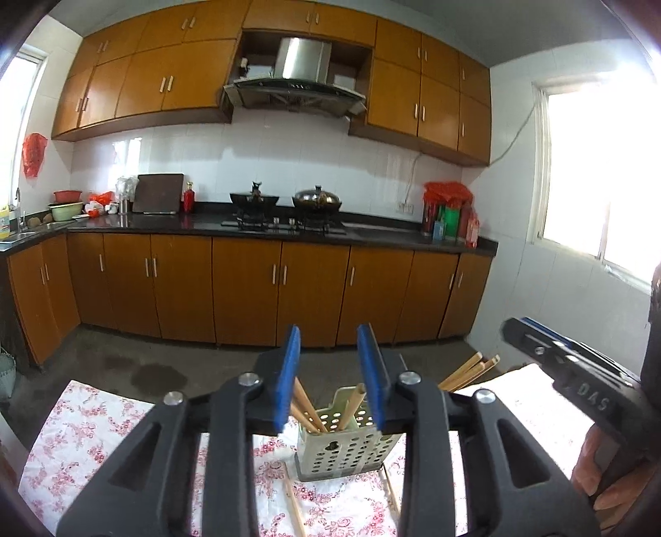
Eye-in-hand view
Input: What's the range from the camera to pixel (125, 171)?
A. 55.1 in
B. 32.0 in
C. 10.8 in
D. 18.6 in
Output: A. 55.1 in
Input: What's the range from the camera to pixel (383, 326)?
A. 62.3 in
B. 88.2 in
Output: A. 62.3 in
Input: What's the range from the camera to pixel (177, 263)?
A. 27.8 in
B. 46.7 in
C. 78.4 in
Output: B. 46.7 in
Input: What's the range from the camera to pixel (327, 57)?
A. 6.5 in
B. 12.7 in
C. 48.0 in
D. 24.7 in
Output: C. 48.0 in
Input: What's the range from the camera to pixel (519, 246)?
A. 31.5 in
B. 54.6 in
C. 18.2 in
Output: B. 54.6 in
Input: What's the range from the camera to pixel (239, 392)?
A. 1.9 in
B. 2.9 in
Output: B. 2.9 in
